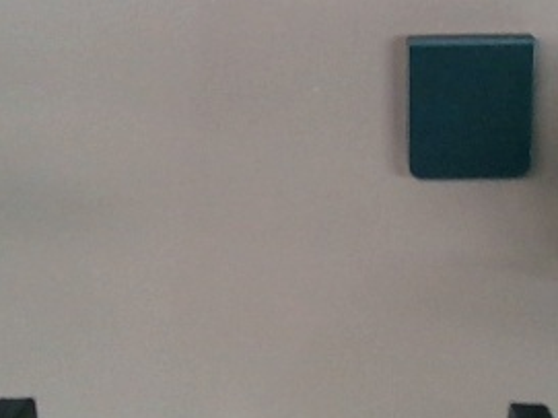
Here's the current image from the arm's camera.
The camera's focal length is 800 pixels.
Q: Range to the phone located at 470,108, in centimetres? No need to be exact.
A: 47
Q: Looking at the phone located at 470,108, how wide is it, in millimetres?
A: 74
